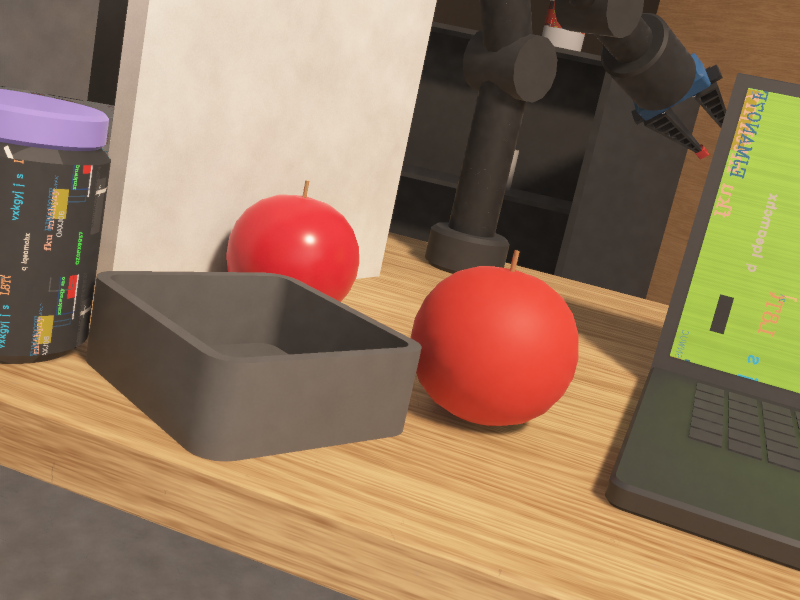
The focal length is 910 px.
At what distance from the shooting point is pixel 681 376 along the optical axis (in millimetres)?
562

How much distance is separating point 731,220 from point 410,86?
0.818ft

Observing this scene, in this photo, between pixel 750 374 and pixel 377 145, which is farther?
pixel 377 145

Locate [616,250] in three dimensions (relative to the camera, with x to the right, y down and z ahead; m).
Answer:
(0.407, -0.093, 1.703)

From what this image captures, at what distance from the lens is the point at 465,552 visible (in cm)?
31.6

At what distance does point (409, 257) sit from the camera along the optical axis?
0.815 metres

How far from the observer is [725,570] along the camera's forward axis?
1.130ft

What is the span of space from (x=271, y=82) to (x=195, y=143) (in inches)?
2.66

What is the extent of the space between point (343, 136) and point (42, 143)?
27.9 centimetres

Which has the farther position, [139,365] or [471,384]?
[471,384]

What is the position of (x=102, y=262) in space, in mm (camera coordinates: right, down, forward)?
(-163, -21, 496)

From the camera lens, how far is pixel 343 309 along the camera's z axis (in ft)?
1.446

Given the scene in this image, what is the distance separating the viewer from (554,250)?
212.6cm

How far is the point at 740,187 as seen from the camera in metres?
0.570

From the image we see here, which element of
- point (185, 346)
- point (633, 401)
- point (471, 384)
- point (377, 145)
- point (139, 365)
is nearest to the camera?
point (185, 346)

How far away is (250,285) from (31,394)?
131mm

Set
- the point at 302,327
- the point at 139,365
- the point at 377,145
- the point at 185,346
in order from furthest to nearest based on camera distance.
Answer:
the point at 377,145 → the point at 302,327 → the point at 139,365 → the point at 185,346

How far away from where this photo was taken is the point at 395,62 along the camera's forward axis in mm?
646

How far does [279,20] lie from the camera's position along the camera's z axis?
538mm

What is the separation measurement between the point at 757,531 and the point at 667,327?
22.7cm

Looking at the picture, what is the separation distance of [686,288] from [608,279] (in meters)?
1.164

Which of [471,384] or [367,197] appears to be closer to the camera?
[471,384]

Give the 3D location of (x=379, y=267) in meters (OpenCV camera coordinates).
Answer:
(-0.016, -0.025, 0.711)
